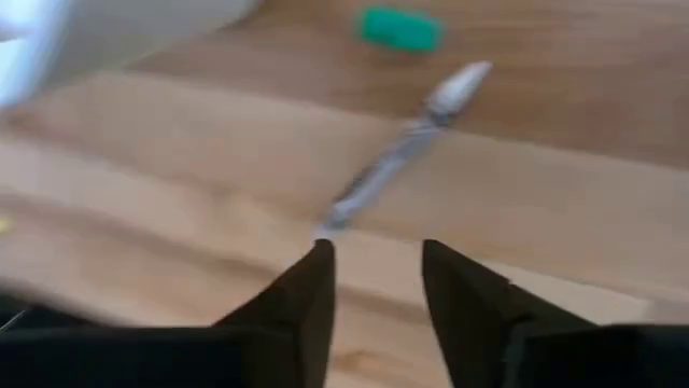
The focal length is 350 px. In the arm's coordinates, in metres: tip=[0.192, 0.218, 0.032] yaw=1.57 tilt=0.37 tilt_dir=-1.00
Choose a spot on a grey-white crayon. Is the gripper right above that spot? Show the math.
Grey-white crayon: at (398, 151)
Where the gripper would land: (408, 189)
Offset right in the picture ≈ -0.005 m
Offset up in the picture ≈ 0.016 m
Picture right, in the arm's axes = (cos(yaw), sin(yaw)) = (cos(1.57), sin(1.57)) = (0.001, 1.000)
Picture up, in the arm's axes = (-sin(yaw), cos(yaw)) = (-1.000, 0.001)
Move = offset right × picture right + offset up × picture up = -0.005 × (0.001, 1.000) + 0.016 × (-1.000, 0.001) = (-0.016, -0.005) m
Goal = tip + move = (0.192, 0.218) + (-0.016, -0.005) = (0.176, 0.213) m
Length of the move = √((-0.016)² + (-0.005)²) = 0.017 m
Lined up (within 0.02 m)? 0.017 < 0.02, so yes
